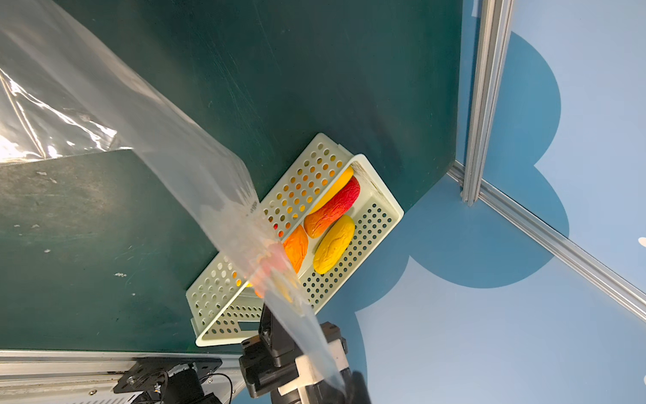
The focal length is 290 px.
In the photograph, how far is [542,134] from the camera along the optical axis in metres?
0.48

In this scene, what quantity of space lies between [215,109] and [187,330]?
15.20 inches

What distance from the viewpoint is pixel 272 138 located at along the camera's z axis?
376 millimetres

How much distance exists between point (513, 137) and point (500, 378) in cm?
47.4

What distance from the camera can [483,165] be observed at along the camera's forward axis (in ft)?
2.04

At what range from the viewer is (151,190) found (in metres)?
0.33

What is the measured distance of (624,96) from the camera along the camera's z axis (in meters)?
0.34

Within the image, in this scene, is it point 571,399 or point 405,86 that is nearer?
point 405,86

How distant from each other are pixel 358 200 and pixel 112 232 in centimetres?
38.6

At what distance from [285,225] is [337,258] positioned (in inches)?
8.11

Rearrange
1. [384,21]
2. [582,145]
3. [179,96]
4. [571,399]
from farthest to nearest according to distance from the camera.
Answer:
[571,399] → [582,145] → [384,21] → [179,96]

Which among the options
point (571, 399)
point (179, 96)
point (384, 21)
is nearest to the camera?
point (179, 96)

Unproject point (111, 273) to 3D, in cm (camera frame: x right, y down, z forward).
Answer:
(-25.2, 8.1, 36.3)

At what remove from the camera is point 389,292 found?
0.72 meters

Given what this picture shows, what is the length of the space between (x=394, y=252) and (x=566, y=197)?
38.3 centimetres

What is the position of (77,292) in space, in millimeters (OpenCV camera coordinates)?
(-283, 98, 353)

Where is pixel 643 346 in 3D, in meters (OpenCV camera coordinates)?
(0.634, 0.265, 0.507)

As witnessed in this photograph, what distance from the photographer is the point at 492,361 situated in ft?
1.95

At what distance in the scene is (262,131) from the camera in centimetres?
36.2

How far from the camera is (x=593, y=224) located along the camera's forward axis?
1.681 feet

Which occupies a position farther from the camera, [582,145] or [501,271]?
[501,271]

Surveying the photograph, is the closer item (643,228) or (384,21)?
(384,21)
